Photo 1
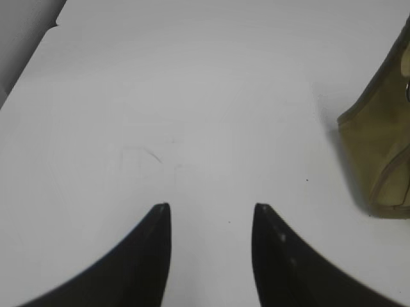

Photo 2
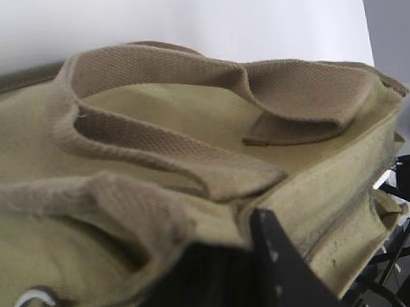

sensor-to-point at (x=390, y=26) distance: 967 millimetres
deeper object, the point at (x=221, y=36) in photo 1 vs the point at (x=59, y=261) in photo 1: the point at (x=221, y=36) in photo 1
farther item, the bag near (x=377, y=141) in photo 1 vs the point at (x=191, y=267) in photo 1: the bag near (x=377, y=141) in photo 1
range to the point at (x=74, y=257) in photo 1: 341 millimetres
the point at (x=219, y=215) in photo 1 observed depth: 377 millimetres
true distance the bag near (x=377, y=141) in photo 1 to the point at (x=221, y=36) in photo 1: 378 millimetres
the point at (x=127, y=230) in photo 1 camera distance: 362 millimetres
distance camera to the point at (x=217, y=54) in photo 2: 401 millimetres
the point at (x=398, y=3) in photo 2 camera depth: 930 millimetres
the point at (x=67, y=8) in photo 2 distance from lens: 298 millimetres
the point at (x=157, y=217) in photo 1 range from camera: 102 millimetres
